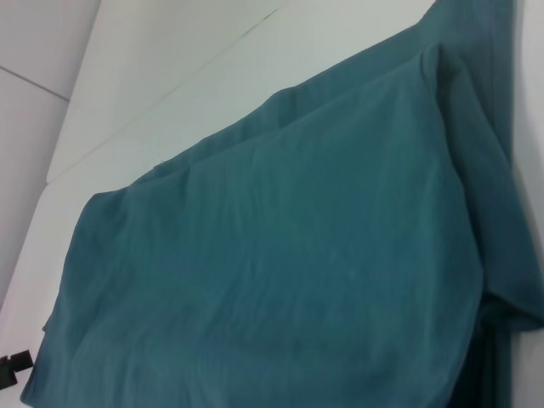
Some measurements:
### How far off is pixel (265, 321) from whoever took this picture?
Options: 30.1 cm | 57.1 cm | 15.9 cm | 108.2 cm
30.1 cm

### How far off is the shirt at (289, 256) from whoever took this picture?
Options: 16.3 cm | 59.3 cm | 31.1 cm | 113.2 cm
31.1 cm

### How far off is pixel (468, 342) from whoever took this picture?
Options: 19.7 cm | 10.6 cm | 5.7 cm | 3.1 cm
19.7 cm

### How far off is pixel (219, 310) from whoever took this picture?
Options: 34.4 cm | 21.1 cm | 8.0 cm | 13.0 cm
34.4 cm

